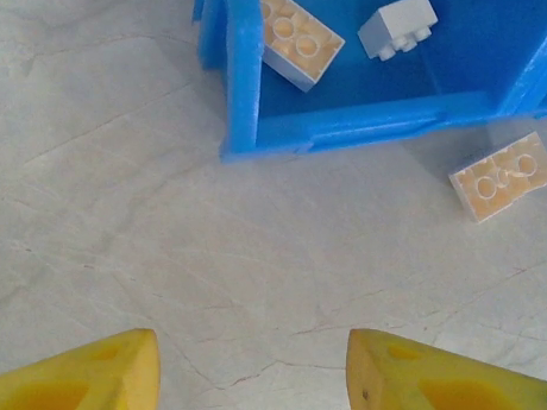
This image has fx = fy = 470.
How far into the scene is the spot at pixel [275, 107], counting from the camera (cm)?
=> The spot at pixel [275, 107] sits 27.4 centimetres from the camera.
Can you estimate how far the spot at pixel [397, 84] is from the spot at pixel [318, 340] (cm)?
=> Measured in 3D, the distance from the spot at pixel [318, 340] to the spot at pixel [397, 84] is 16.2 centimetres.
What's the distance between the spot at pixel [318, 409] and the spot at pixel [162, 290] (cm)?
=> The distance separating the spot at pixel [318, 409] and the spot at pixel [162, 290] is roughly 11.0 centimetres.
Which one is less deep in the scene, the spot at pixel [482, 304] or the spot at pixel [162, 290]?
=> Of the spot at pixel [482, 304] and the spot at pixel [162, 290], the lower depth value goes to the spot at pixel [162, 290].
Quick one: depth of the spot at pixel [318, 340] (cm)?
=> The camera's distance to the spot at pixel [318, 340] comes out to 27.1 centimetres.
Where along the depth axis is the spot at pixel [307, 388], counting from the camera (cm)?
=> Along the camera's viewing axis, the spot at pixel [307, 388] is 26.8 centimetres out.
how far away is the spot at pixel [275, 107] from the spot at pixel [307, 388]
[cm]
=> The real-world distance between the spot at pixel [307, 388] and the spot at pixel [275, 107] is approximately 16.1 centimetres.
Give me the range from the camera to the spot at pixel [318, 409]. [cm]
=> The distance from the camera to the spot at pixel [318, 409] is 26.8 centimetres.
